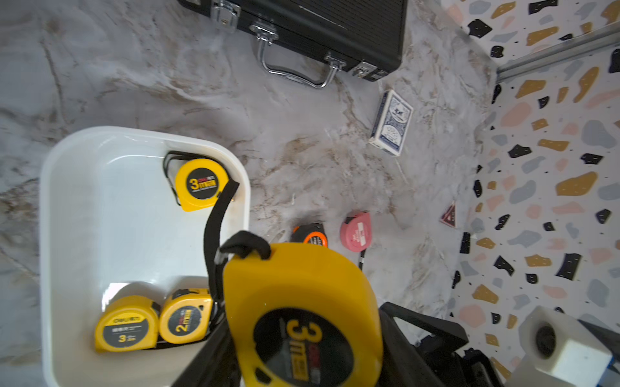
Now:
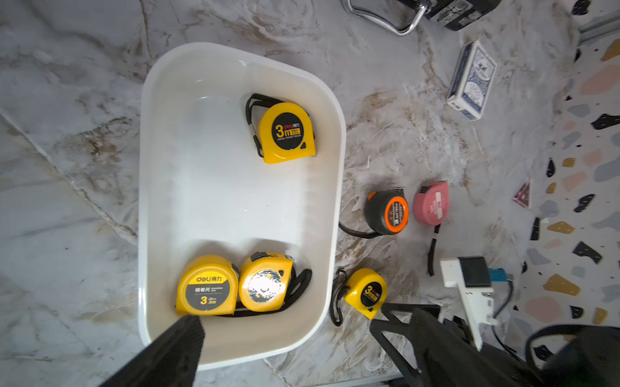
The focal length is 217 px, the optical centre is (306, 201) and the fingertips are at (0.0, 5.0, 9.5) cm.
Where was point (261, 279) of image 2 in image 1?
[180, 315]
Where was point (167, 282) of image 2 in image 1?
[86, 324]
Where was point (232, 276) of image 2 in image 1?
[151, 314]
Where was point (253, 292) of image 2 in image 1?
[173, 327]
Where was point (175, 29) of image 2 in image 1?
[90, 97]
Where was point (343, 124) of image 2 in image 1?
[246, 179]
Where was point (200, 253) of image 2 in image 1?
[121, 294]
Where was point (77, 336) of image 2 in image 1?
out of view
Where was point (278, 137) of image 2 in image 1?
[193, 189]
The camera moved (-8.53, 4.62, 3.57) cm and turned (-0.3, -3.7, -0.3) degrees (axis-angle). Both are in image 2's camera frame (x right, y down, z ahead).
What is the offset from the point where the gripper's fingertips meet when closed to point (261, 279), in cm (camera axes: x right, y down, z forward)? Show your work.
In image 1: (180, 315)
Lens distortion: small
Corrected for the turn = (180, 315) rotated by (0.3, 3.7, 0.3) degrees = (198, 309)
Disparity in x = 198 - 261 = -63 px
Pixels from centre = 198 - 306 = -108 px
Depth = (focal length × move right - pixels from centre × move ahead) / disparity = (217 × (-8.53) - (-108) × 3.57) / (-63) = (-1851.01 - (-385.56)) / (-63) = -1465.45 / (-63) = 23.3 cm
Right of the camera ≈ -4.8 cm
Down from the camera ≈ 7.8 cm
Offset = (right, down, depth) - fingertips = (-4.8, 7.8, 23.3) - (0.0, 5.0, 9.5) = (-4.8, 2.8, 13.8) cm
Between the fingers? no
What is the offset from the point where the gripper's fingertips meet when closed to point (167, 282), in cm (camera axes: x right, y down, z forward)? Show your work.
In image 1: (86, 324)
Lens distortion: small
Corrected for the turn = (86, 324) rotated by (0.3, 3.7, 0.3) degrees = (113, 314)
Disparity in x = 113 - 167 = -54 px
Pixels from centre = 113 - 306 = -193 px
Depth = (focal length × move right - pixels from centre × move ahead) / disparity = (217 × (-8.53) - (-193) × 3.57) / (-54) = (-1851.01 - (-689.01)) / (-54) = -1162 / (-54) = 21.5 cm
Right of the camera ≈ -13.7 cm
Down from the camera ≈ 7.5 cm
Offset = (right, down, depth) - fingertips = (-13.7, 7.5, 21.5) - (0.0, 5.0, 9.5) = (-13.7, 2.5, 12.0) cm
Between the fingers? no
